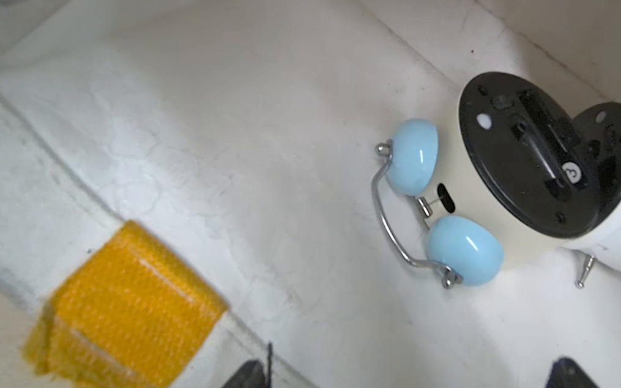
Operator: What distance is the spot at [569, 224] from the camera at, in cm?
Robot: 15.8 cm
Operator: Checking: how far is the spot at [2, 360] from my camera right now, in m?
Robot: 0.151 m
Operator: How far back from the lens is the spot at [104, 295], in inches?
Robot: 5.1 in
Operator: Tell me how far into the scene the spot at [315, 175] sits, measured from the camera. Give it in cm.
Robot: 18.0 cm
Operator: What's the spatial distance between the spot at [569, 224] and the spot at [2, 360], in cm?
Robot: 19.9 cm
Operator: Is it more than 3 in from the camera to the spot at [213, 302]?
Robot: yes
